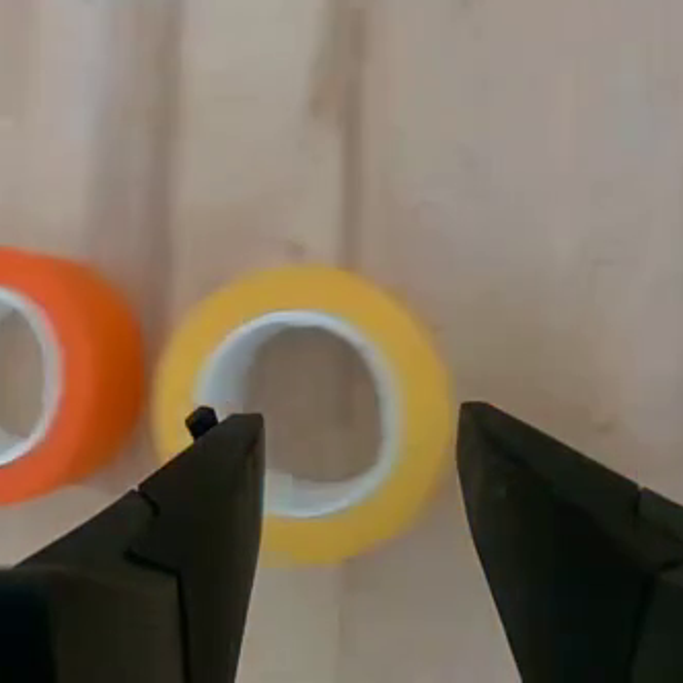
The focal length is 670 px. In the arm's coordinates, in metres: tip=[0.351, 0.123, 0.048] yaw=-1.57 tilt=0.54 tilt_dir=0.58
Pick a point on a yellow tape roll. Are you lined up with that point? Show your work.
Yellow tape roll: pixel (303, 414)
Going straight down, the gripper lands at: (383, 422)
Gap right in the picture ≈ -0.024 m
Gap up in the picture ≈ 0.000 m
Picture right, in the arm's axes = (cos(yaw), sin(yaw)) = (cos(-1.57), sin(-1.57)) = (0.001, -1.000)
Picture up, in the arm's axes = (-sin(yaw), cos(yaw)) = (1.000, 0.001)
Move = gap right × picture right + gap up × picture up = -0.024 × (0.001, -1.000) + 0.000 × (1.000, 0.001) = (0.000, 0.024) m
Goal = tip + move = (0.351, 0.123) + (0.000, 0.024) = (0.351, 0.147) m
Distance to move = √(0.000² + 0.024²) = 0.024 m
Lined up (within 0.02 m)? 0.024 ≥ 0.02, so no
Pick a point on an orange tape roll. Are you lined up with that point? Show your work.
Orange tape roll: pixel (13, 373)
Going straight down, the gripper lands at: (383, 422)
Gap right in the picture ≈ -0.105 m
Gap up in the picture ≈ 0.010 m
Picture right, in the arm's axes = (cos(yaw), sin(yaw)) = (cos(-1.57), sin(-1.57)) = (0.001, -1.000)
Picture up, in the arm's axes = (-sin(yaw), cos(yaw)) = (1.000, 0.001)
Move = gap right × picture right + gap up × picture up = -0.105 × (0.001, -1.000) + 0.010 × (1.000, 0.001) = (0.010, 0.105) m
Goal = tip + move = (0.351, 0.123) + (0.010, 0.105) = (0.361, 0.228) m
Distance to move = √(0.010² + 0.105²) = 0.105 m
Lined up (within 0.02 m)? 0.105 ≥ 0.02, so no
